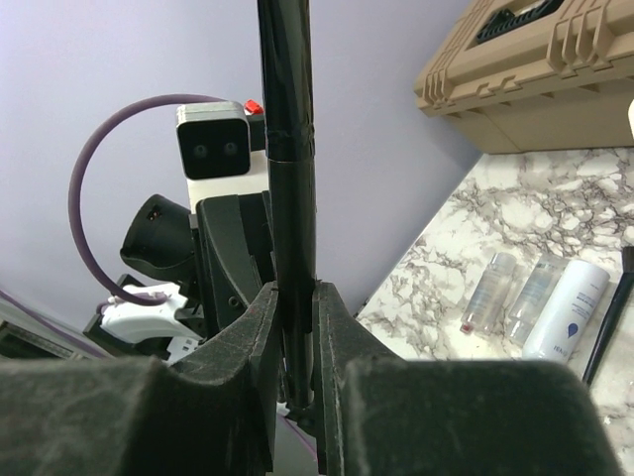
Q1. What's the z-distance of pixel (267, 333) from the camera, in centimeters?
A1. 9.5cm

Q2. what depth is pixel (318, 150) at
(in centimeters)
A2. 77.8cm

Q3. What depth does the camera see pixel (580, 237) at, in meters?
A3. 0.507m

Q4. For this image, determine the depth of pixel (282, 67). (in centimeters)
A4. 9.9cm

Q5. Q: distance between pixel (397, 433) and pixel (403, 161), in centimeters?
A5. 83.4cm

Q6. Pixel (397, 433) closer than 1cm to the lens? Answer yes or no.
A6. No

